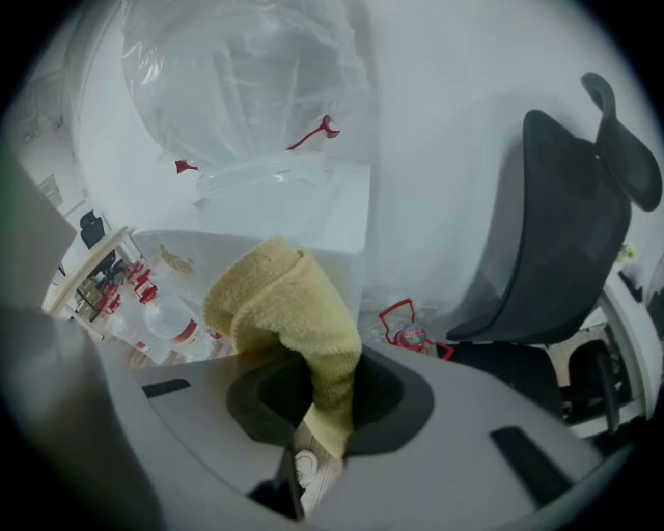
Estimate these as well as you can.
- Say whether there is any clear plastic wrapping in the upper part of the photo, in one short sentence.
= Yes, there is clear plastic wrapping near the top.
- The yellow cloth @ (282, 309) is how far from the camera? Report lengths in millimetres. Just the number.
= 69
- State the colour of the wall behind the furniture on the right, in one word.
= White
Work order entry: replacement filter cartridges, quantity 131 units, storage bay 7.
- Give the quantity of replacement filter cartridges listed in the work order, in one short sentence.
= The work order lists 131 units.
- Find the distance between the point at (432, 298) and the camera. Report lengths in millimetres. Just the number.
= 436
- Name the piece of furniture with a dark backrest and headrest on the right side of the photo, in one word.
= Chair
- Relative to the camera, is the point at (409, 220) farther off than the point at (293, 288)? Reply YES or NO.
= YES
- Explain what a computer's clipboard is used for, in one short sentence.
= It temporarily holds copied or cut data so that it can be pasted elsewhere.
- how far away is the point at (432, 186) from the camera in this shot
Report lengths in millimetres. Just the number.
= 253
